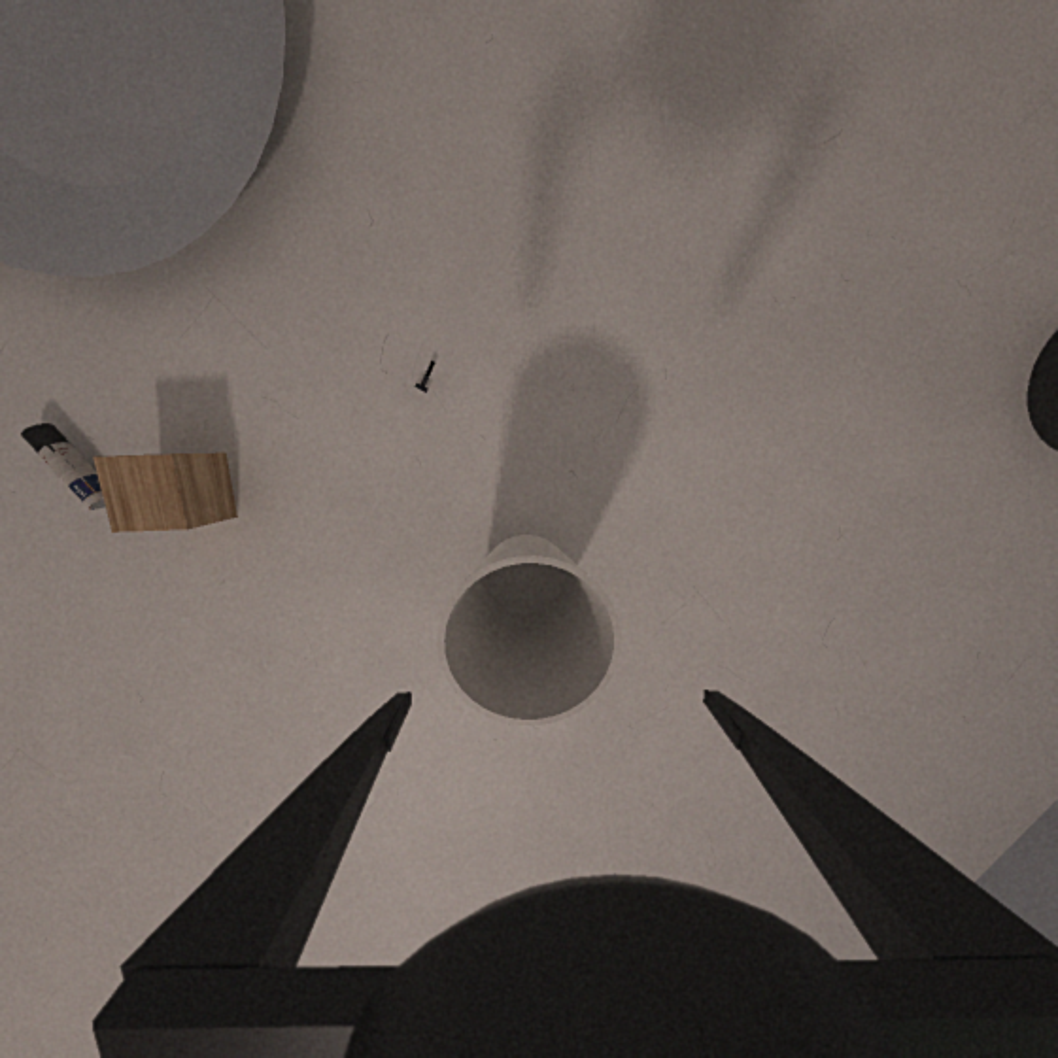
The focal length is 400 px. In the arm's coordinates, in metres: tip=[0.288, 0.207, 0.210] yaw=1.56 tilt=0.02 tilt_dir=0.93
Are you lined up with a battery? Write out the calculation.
Battery: at (67, 463)
Where the gripper would land: (538, 570)
Offset right in the image: about -0.265 m
Offset up in the image: about 0.066 m
Image right, in the arm's axes = (cos(yaw), sin(yaw)) = (cos(1.56), sin(1.56)) = (0.011, 1.000)
Image up, in the arm's axes = (-sin(yaw), cos(yaw)) = (-1.000, 0.011)
Move = offset right * image right + offset up * image up = -0.265 * (0.011, 1.000) + 0.066 * (-1.000, 0.011) = (-0.069, -0.264) m
Goal = tip + move = (0.288, 0.207) + (-0.069, -0.264) = (0.219, -0.057) m
Length of the move = sqrt((-0.069)^2 + (-0.264)^2) = 0.273 m
Lined up (within 0.02 m)? 0.273 >= 0.02, so no
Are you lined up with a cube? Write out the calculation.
Cube: at (165, 490)
Where the gripper would land: (538, 570)
Offset right in the image: about -0.192 m
Offset up in the image: about 0.054 m
Image right, in the arm's axes = (cos(yaw), sin(yaw)) = (cos(1.56), sin(1.56)) = (0.011, 1.000)
Image up, in the arm's axes = (-sin(yaw), cos(yaw)) = (-1.000, 0.011)
Move = offset right * image right + offset up * image up = -0.192 * (0.011, 1.000) + 0.054 * (-1.000, 0.011) = (-0.056, -0.191) m
Goal = tip + move = (0.288, 0.207) + (-0.056, -0.191) = (0.232, 0.016) m
Length of the move = sqrt((-0.056)^2 + (-0.191)^2) = 0.199 m
Lined up (within 0.02 m)? 0.199 >= 0.02, so no
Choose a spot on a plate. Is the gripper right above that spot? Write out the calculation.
Plate: at (129, 125)
Where the gripper would land: (538, 570)
Offset right in the image: about -0.207 m
Offset up in the image: about 0.233 m
Image right, in the arm's axes = (cos(yaw), sin(yaw)) = (cos(1.56), sin(1.56)) = (0.011, 1.000)
Image up, in the arm's axes = (-sin(yaw), cos(yaw)) = (-1.000, 0.011)
Move = offset right * image right + offset up * image up = -0.207 * (0.011, 1.000) + 0.233 * (-1.000, 0.011) = (-0.235, -0.204) m
Goal = tip + move = (0.288, 0.207) + (-0.235, -0.204) = (0.053, 0.003) m
Length of the move = sqrt((-0.235)^2 + (-0.204)^2) = 0.311 m
Lined up (within 0.02 m)? 0.311 >= 0.02, so no
